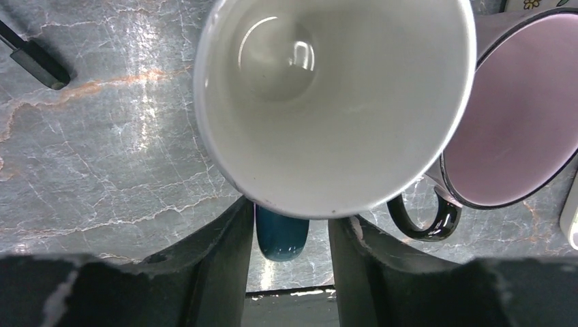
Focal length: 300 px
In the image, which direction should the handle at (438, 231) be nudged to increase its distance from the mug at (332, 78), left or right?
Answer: Right.
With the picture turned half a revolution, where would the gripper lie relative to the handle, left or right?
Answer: Right.
